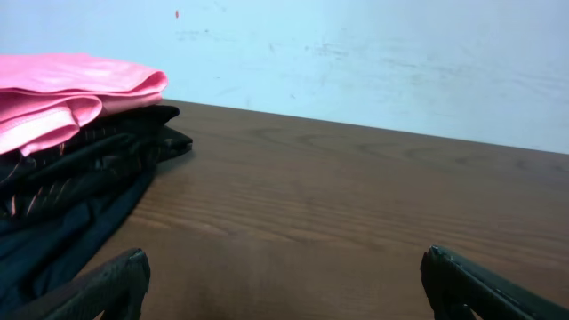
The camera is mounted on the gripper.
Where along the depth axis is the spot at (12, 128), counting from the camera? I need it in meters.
It's about 0.214 meters away.
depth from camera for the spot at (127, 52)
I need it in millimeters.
I'd estimate 570 millimeters.
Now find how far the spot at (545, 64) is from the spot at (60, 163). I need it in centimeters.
It's about 80.2 centimeters.
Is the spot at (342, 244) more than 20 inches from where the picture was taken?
No
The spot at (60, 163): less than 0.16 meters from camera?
No
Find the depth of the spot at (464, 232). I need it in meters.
Roughly 0.379 meters.
